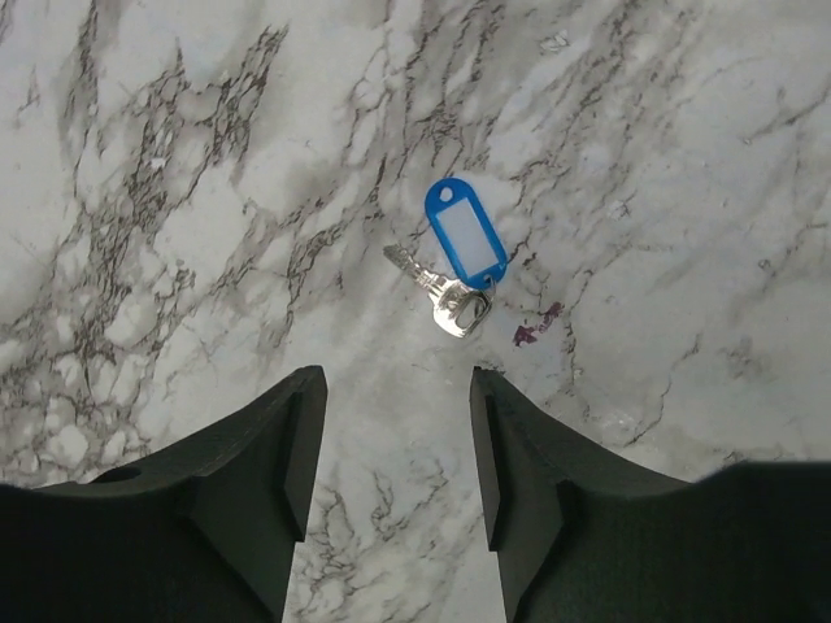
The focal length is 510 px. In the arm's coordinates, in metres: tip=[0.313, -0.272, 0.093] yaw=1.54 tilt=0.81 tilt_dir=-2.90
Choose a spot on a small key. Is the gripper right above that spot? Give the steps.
Small key: pixel (451, 297)
Spot straight below the gripper: (453, 344)
Gap right in the picture ~ -0.001 m
Gap up in the picture ~ 0.021 m
Picture right, in the arm's axes = (cos(yaw), sin(yaw)) = (cos(1.54), sin(1.54)) = (0.031, 1.000)
Picture up, in the arm's axes = (-sin(yaw), cos(yaw)) = (-1.000, 0.031)
Move = gap right * picture right + gap up * picture up = -0.001 * (0.031, 1.000) + 0.021 * (-1.000, 0.031) = (-0.021, 0.000) m
Goal = tip + move = (0.313, -0.272) + (-0.021, 0.000) = (0.292, -0.272) m
Length of the move = sqrt((-0.021)**2 + 0.000**2) = 0.021 m
Lined up (within 0.02 m)? 0.021 >= 0.02, so no
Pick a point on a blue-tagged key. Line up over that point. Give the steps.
Blue-tagged key: pixel (465, 232)
Spot straight below the gripper: (453, 344)
Gap right in the picture ~ 0.007 m
Gap up in the picture ~ 0.048 m
Picture right, in the arm's axes = (cos(yaw), sin(yaw)) = (cos(1.54), sin(1.54)) = (0.031, 1.000)
Picture up, in the arm's axes = (-sin(yaw), cos(yaw)) = (-1.000, 0.031)
Move = gap right * picture right + gap up * picture up = 0.007 * (0.031, 1.000) + 0.048 * (-1.000, 0.031) = (-0.048, 0.008) m
Goal = tip + move = (0.313, -0.272) + (-0.048, 0.008) = (0.265, -0.264) m
Length of the move = sqrt((-0.048)**2 + 0.008**2) = 0.049 m
Lined up before moving (within 0.02 m)? 0.049 >= 0.02, so no
